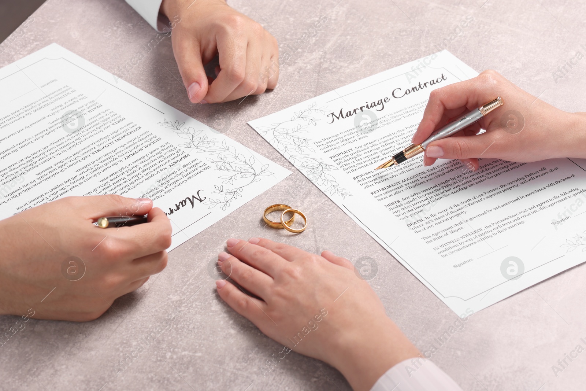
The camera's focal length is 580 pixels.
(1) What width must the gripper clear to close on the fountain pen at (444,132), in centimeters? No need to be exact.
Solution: That'd be about 1 cm.
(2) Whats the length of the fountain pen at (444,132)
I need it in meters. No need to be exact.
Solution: That's around 0.14 m.
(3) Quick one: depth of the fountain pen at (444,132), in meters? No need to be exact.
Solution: Somewhere near 0.56 m.
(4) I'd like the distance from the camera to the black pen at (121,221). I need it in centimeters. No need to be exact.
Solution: 48 cm from the camera.
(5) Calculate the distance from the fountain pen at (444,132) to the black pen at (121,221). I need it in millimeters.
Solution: About 310 mm apart.
